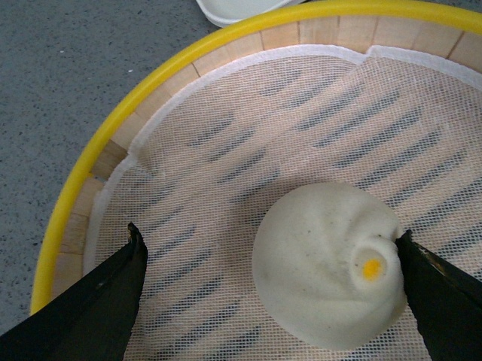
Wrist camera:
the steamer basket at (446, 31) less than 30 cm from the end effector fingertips yes
